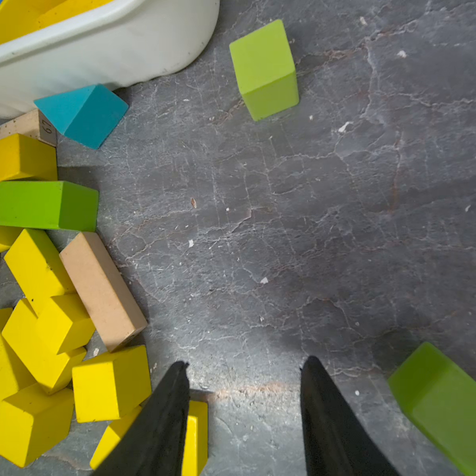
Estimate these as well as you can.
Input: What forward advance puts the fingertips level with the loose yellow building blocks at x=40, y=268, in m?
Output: About 0.09 metres.
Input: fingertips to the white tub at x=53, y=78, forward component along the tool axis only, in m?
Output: About 0.13 metres.
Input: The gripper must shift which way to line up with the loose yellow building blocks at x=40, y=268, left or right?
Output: Left.
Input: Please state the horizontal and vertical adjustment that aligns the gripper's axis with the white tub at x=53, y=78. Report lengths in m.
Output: 0.12 metres left and 0.09 metres up.
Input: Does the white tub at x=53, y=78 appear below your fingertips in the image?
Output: No.
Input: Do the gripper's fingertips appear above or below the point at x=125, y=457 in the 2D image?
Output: Above.
